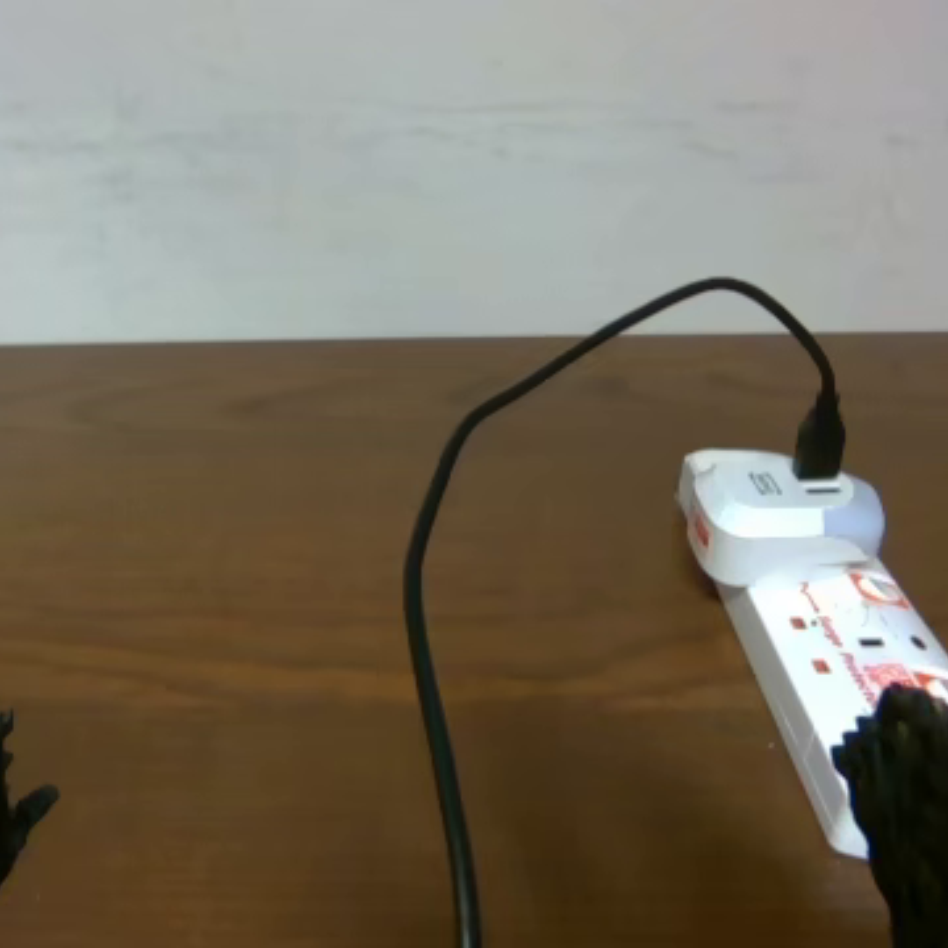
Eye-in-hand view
Would the white adapter at (783, 530) remain out ahead of the end effector after it moves 520 millimeters forward?
Answer: no
If the hand keeps moving straight where it points, how far until the fingertips are level with the black plug at (820, 448)? (Unit: mm)
Answer: 237
Is the black plug at (820, 448) left or right of the gripper, and by how much? (Unit: mm) Count right as positive.
Answer: +159
